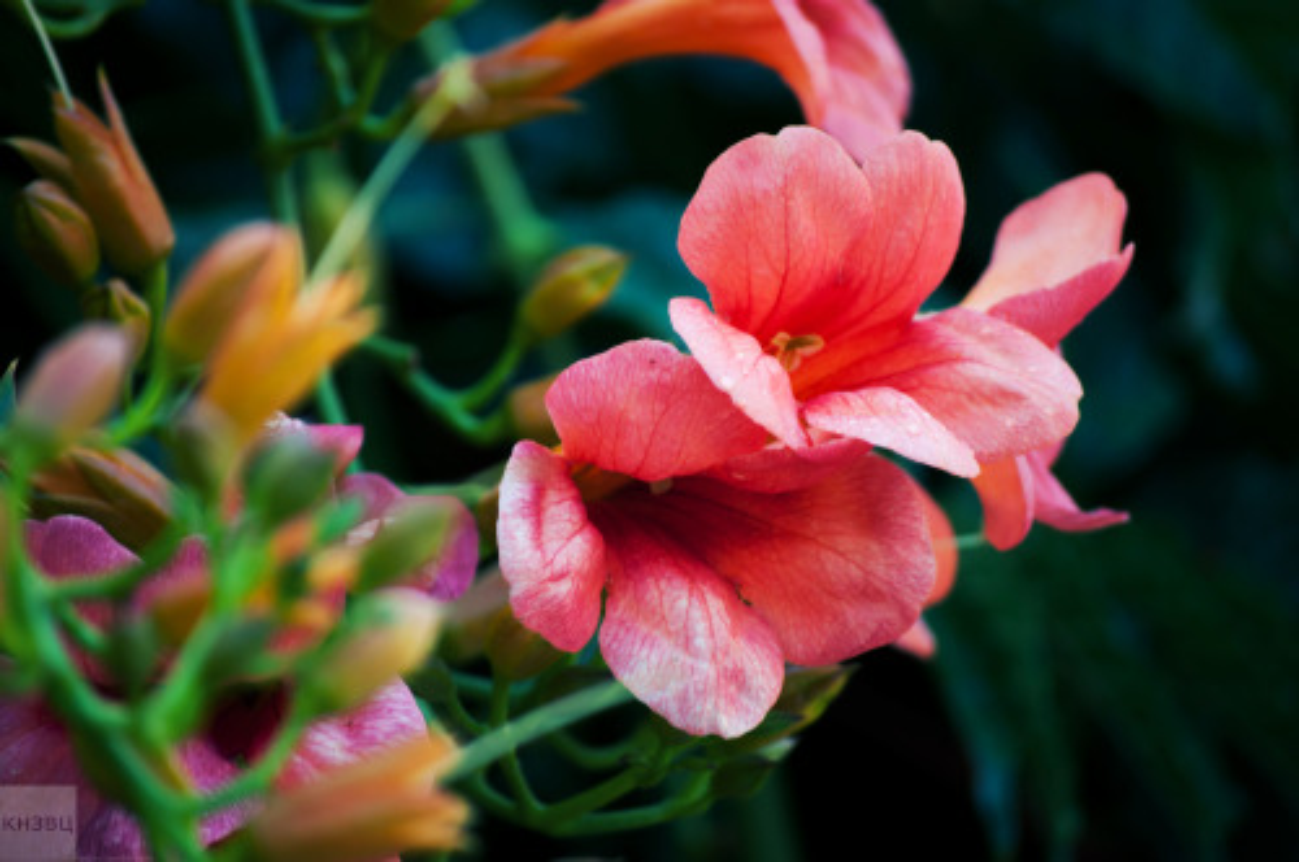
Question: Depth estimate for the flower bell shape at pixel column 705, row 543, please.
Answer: Looks like 32.4 centimetres.

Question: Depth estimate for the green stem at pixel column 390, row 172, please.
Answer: Looks like 35.2 centimetres.

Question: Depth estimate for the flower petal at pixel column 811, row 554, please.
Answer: Looks like 31.6 centimetres.

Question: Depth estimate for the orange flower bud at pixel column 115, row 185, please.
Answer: Looks like 34.4 centimetres.

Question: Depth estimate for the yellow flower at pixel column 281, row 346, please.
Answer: Looks like 24.7 centimetres.

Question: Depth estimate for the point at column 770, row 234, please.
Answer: Looks like 31.5 centimetres.

